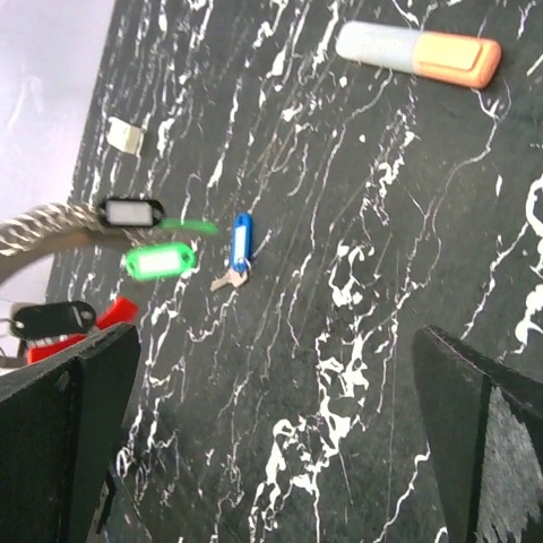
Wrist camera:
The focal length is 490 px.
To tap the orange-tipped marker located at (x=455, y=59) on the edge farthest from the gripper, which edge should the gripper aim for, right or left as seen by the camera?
right
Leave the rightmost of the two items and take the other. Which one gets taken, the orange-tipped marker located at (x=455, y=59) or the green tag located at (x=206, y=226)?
the green tag
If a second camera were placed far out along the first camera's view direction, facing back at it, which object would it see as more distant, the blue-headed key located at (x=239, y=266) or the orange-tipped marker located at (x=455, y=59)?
the orange-tipped marker
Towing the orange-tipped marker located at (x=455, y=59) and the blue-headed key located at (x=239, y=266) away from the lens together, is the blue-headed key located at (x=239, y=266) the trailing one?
no
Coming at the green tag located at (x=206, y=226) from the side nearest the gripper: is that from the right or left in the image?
right
